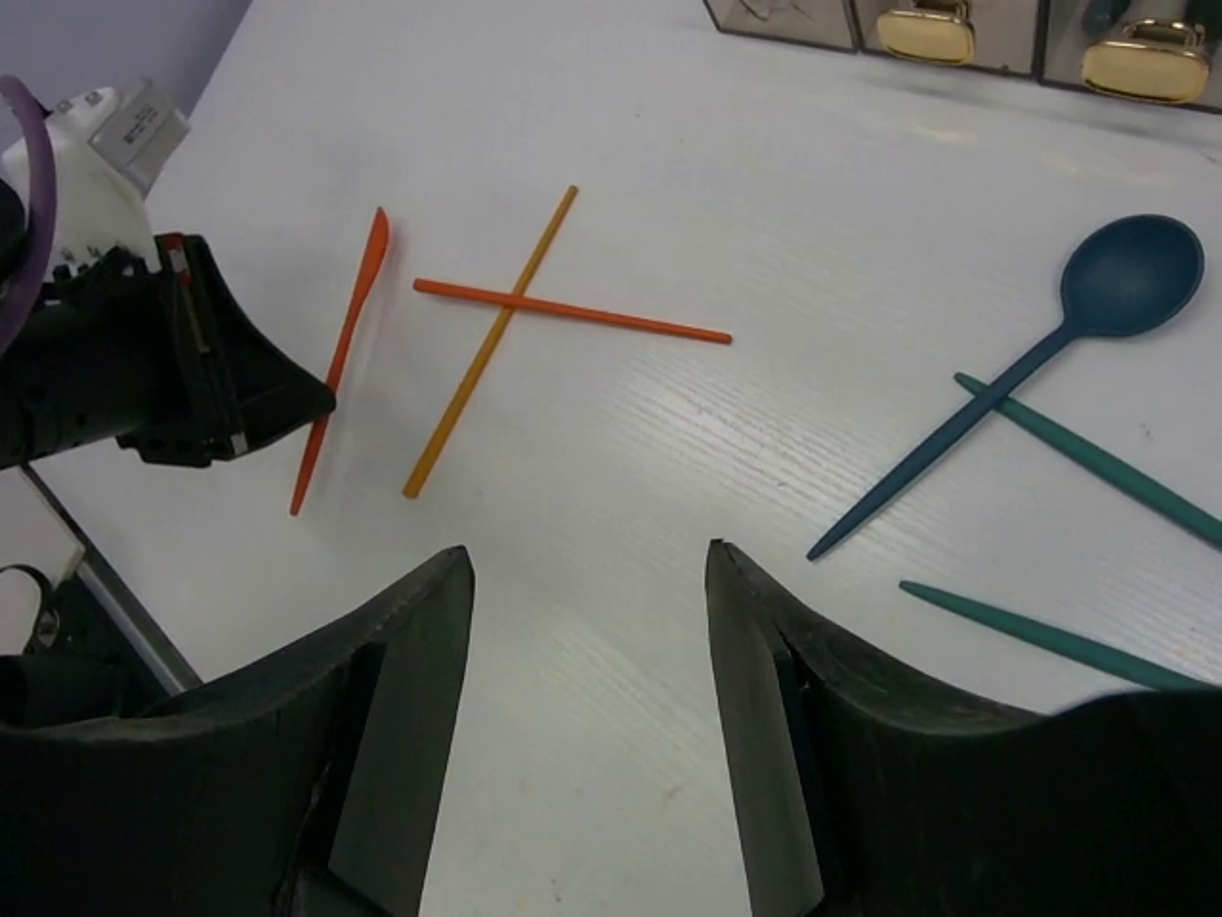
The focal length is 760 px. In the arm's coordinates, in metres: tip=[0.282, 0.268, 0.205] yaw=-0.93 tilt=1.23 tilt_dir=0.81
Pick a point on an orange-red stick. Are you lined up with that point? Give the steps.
Orange-red stick: pixel (451, 291)
Spot straight below the gripper: (801, 634)
Offset right in the image: about -0.170 m
Offset up in the image: about 0.193 m
Image right, in the arm's axes = (cos(yaw), sin(yaw)) = (cos(-0.93), sin(-0.93)) = (0.598, -0.802)
Image up, in the arm's axes = (-sin(yaw), cos(yaw)) = (0.802, 0.598)
Move = offset right * image right + offset up * image up = -0.170 * (0.598, -0.802) + 0.193 * (0.802, 0.598) = (0.053, 0.252) m
New position = tip + move = (0.282, 0.268) + (0.053, 0.252) = (0.335, 0.520) m
Distance to move = sqrt(0.053^2 + 0.252^2) = 0.258 m
Lined up (within 0.02 m)? 0.258 >= 0.02, so no
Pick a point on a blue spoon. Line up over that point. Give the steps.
Blue spoon: pixel (1135, 272)
Spot straight below the gripper: (801, 634)
Offset right in the image: about 0.134 m
Offset up in the image: about 0.116 m
Image right, in the arm's axes = (cos(yaw), sin(yaw)) = (cos(-0.93), sin(-0.93)) = (0.598, -0.802)
Image up, in the arm's axes = (-sin(yaw), cos(yaw)) = (0.802, 0.598)
Move = offset right * image right + offset up * image up = 0.134 * (0.598, -0.802) + 0.116 * (0.802, 0.598) = (0.173, -0.038) m
New position = tip + move = (0.282, 0.268) + (0.173, -0.038) = (0.455, 0.230) m
Distance to move = sqrt(0.173^2 + (-0.038)^2) = 0.177 m
Lined up already (within 0.02 m)? 0.177 >= 0.02, so no
